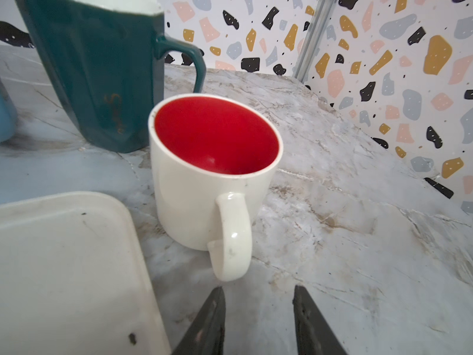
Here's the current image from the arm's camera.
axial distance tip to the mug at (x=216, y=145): 10.9cm
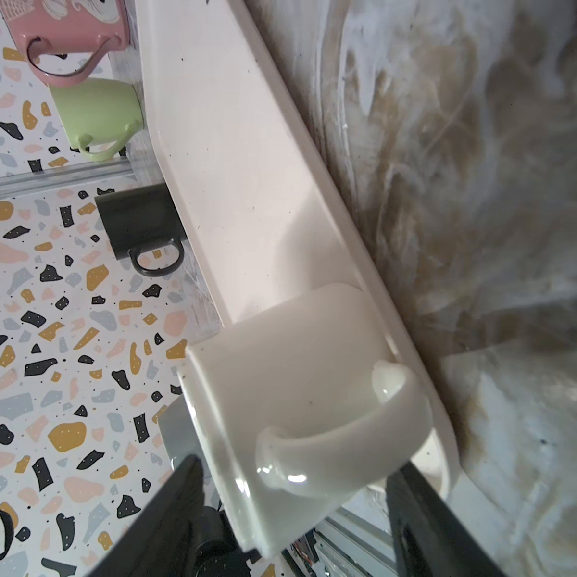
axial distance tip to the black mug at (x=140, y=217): 34.8cm
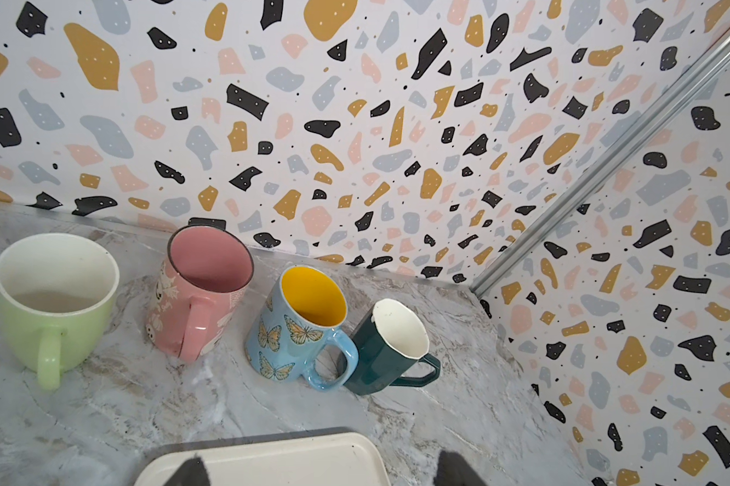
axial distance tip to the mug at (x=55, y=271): 23.3cm
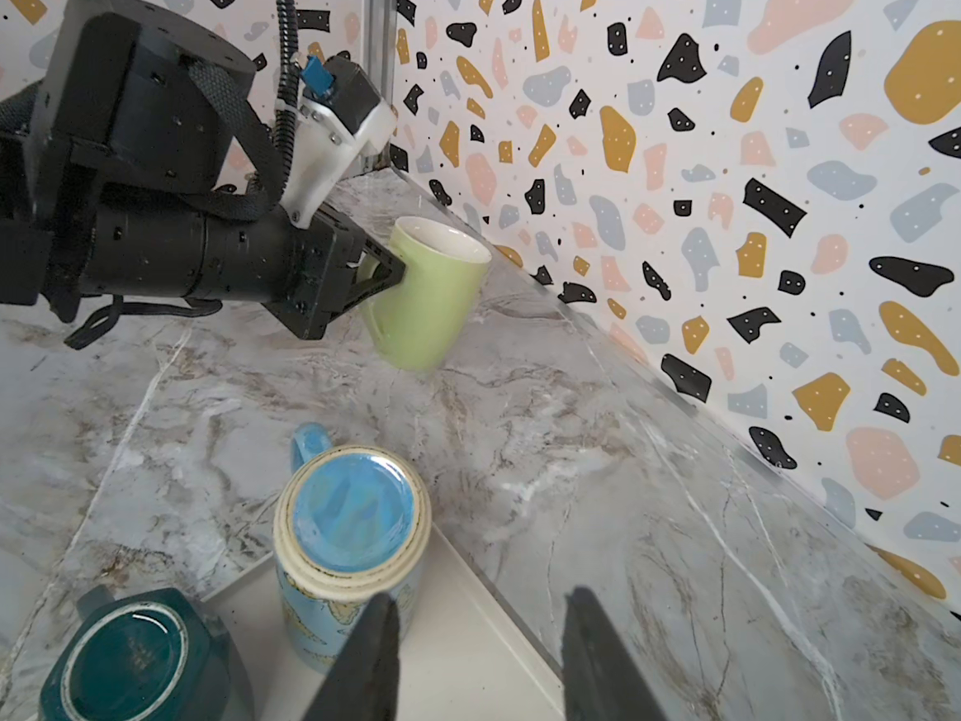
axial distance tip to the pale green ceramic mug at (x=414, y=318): 32.9cm
